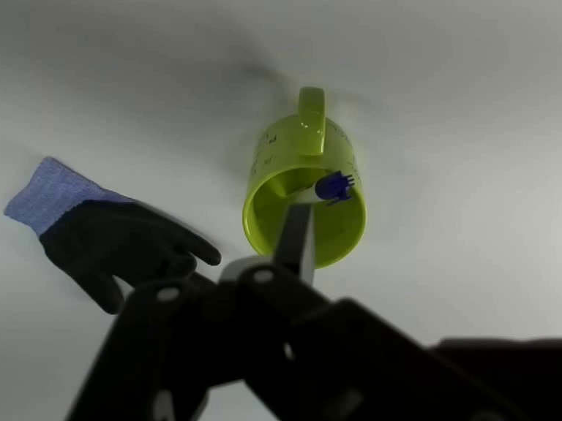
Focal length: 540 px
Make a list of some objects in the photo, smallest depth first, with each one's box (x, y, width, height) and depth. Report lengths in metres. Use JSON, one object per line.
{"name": "yellow-green mug", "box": [242, 87, 124, 181], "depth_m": 0.360}
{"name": "black and blue glove", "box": [4, 158, 217, 156], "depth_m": 0.441}

